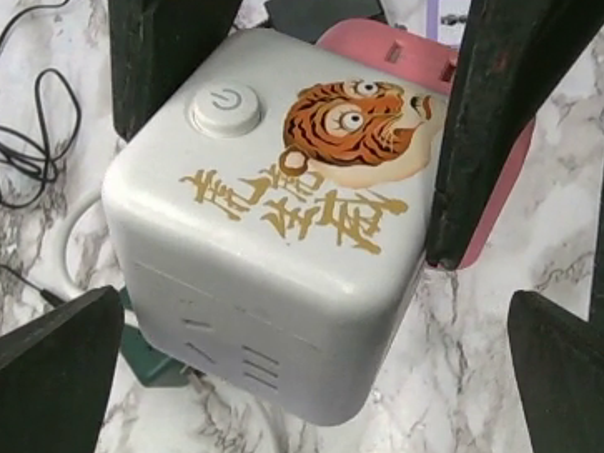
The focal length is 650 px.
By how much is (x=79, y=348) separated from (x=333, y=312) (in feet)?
0.180

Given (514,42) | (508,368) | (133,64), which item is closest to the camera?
(514,42)

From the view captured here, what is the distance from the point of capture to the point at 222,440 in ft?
1.353

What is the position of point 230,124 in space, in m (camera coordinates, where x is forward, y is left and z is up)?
(0.118, 0.013, 0.018)

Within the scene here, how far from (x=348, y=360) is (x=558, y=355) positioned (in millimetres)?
38

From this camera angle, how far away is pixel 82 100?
0.503 meters

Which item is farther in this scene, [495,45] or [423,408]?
[423,408]

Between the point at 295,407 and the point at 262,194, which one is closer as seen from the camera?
the point at 262,194

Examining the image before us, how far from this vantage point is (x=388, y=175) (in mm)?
116

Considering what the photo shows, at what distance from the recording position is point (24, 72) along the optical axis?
0.526 m

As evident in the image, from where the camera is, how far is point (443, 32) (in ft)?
1.312

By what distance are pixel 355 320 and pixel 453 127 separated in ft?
0.114

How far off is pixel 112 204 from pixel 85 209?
0.383 meters

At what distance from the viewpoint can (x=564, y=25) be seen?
103 mm

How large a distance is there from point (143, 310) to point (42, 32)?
0.465 metres

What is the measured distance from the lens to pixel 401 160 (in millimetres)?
118

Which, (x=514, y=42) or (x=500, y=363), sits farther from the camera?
(x=500, y=363)

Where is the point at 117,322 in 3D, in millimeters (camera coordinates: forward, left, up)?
(151, 42, -22)

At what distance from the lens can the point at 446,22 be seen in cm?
40.0

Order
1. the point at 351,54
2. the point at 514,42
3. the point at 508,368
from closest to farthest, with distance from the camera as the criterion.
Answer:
1. the point at 514,42
2. the point at 351,54
3. the point at 508,368

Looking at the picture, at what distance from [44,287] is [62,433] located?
14.95 inches

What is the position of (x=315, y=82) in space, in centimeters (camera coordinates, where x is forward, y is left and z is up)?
(12.9, -0.3, 2.8)

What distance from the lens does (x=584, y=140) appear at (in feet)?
1.279
